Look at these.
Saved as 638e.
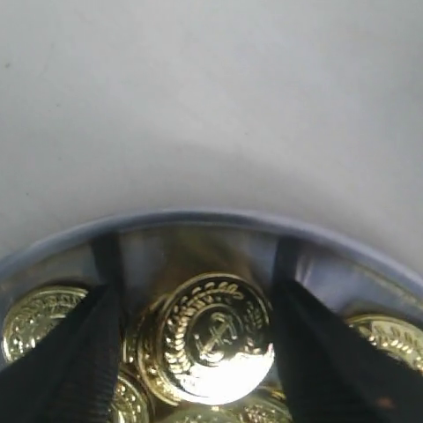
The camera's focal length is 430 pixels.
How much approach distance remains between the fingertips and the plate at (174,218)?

1.2 cm

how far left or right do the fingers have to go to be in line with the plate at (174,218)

left: 0.6 cm

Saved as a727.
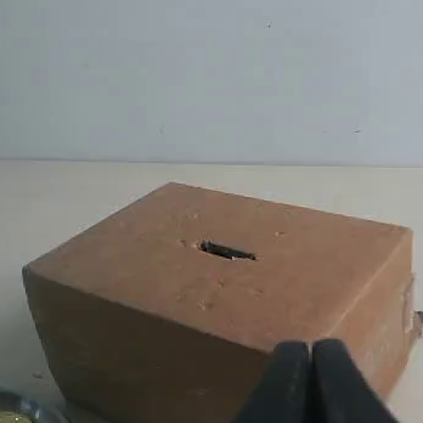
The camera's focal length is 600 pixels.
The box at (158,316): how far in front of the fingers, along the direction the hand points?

16.5 cm

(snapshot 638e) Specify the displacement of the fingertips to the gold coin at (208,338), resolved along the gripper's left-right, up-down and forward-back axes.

right: 0.3 cm, down: 0.2 cm, back: 0.7 cm

